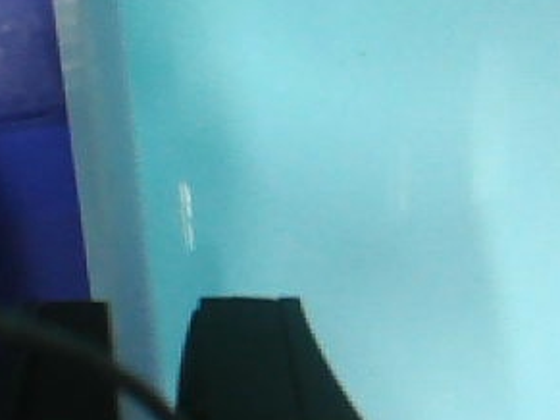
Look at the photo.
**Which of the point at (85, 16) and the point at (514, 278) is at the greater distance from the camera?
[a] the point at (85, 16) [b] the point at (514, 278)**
b

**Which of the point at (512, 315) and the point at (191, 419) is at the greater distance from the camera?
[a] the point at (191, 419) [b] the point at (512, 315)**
b

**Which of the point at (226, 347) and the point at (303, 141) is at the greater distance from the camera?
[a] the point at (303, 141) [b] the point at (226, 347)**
a

